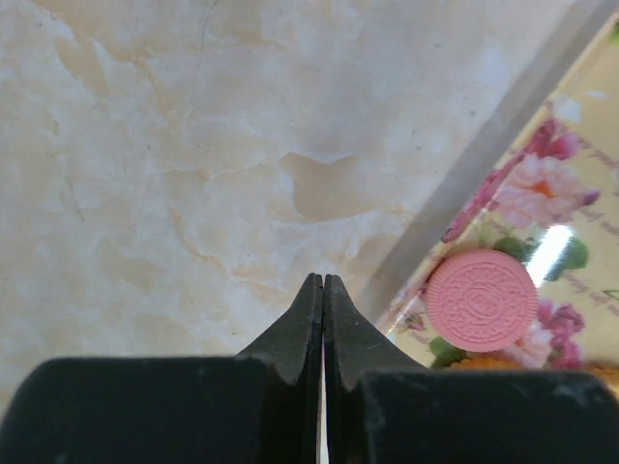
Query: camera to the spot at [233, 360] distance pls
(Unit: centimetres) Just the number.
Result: 3.5
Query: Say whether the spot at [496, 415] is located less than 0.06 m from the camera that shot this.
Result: yes
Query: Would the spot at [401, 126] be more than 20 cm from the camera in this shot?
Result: no
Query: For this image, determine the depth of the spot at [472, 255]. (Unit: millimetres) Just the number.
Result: 168
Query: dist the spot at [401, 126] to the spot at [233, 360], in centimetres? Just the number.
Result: 14.7
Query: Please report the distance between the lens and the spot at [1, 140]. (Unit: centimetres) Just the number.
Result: 19.1
